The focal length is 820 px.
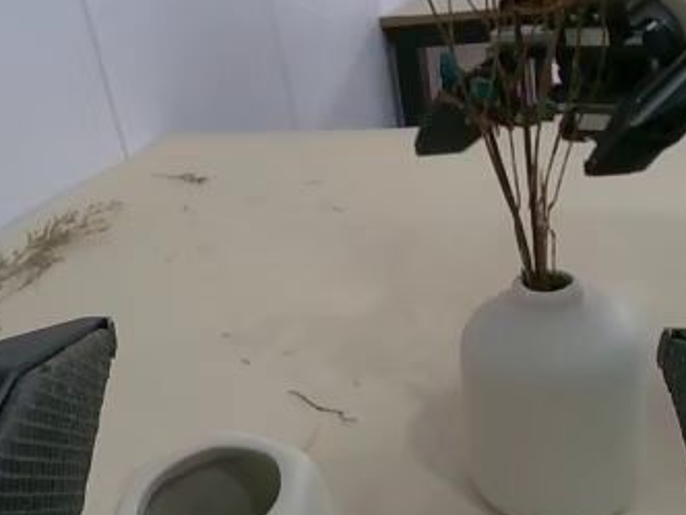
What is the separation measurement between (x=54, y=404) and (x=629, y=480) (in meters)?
0.29

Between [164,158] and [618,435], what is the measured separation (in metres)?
0.80

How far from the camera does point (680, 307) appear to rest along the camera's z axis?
1.551 ft

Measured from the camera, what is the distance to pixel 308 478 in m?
0.16

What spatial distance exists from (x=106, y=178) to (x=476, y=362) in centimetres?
71.4

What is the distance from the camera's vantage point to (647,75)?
12.92 inches

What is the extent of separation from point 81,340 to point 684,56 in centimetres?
29.7

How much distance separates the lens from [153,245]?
0.72m

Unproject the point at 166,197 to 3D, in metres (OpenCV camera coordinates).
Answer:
(-0.184, -0.062, 0.851)

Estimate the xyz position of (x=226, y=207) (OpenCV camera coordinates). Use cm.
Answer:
(-11.3, -4.7, 79.2)

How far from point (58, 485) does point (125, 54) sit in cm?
93.0

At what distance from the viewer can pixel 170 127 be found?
3.344ft

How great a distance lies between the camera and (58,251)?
2.423 ft

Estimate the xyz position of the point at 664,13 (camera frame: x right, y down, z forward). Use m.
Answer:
(0.126, -0.096, 0.326)

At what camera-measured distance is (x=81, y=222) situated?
805mm

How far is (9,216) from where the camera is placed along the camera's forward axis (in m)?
0.81

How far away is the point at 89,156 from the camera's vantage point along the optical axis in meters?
0.91

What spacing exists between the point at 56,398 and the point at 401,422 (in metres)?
0.35
